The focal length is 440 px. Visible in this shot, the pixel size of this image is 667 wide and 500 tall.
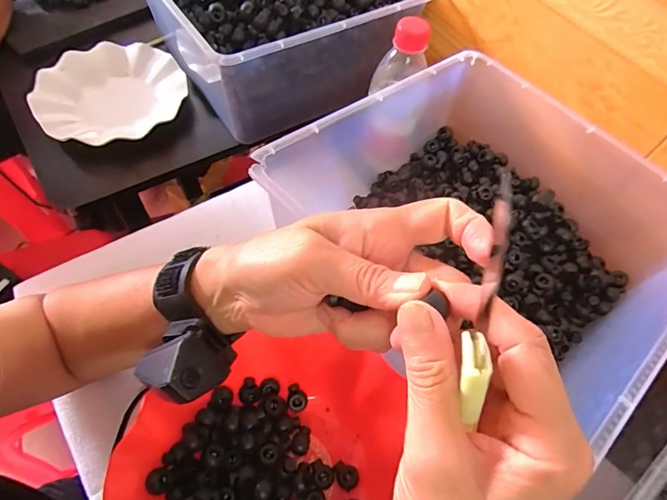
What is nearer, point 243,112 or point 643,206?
point 643,206

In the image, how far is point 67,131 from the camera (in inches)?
19.97

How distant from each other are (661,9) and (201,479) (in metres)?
0.52

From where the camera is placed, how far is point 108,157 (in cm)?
52.4

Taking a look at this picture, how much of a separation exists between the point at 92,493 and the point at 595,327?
465 mm

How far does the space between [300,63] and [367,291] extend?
38.0 centimetres

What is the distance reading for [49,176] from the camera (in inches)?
20.62

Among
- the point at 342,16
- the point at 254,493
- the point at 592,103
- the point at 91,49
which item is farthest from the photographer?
the point at 91,49

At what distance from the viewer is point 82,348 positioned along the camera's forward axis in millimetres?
317

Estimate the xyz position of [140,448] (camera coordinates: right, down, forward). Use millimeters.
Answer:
(-137, 141, 308)

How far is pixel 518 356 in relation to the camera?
16.9 cm

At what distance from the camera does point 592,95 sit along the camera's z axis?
434mm

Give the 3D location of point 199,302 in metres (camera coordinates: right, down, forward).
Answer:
(-0.080, 0.032, 0.260)

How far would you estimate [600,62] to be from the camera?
0.42 m

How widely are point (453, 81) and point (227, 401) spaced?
392mm

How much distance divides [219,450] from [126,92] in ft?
1.58

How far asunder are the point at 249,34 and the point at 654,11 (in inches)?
14.68

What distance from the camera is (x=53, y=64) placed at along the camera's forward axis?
1.846ft

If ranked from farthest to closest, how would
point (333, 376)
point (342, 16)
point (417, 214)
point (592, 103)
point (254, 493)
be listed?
point (342, 16) > point (592, 103) > point (333, 376) > point (254, 493) > point (417, 214)

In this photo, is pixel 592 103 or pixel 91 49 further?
pixel 91 49

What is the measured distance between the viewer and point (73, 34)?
2.012 ft

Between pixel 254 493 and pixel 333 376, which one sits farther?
pixel 333 376

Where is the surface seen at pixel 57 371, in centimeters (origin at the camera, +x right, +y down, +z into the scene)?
(-20.5, 9.0, 32.4)
